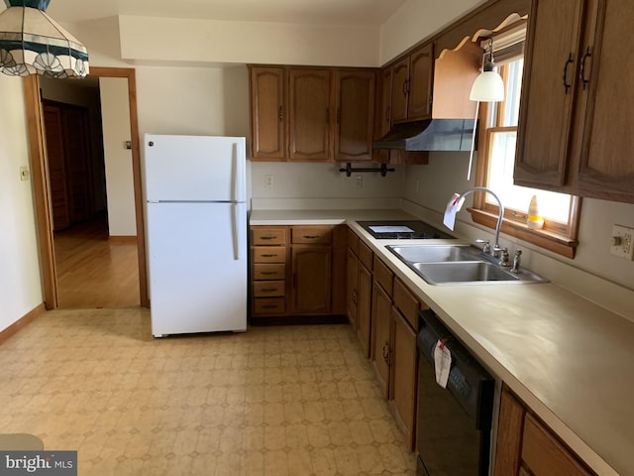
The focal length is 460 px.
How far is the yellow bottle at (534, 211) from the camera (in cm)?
208.4
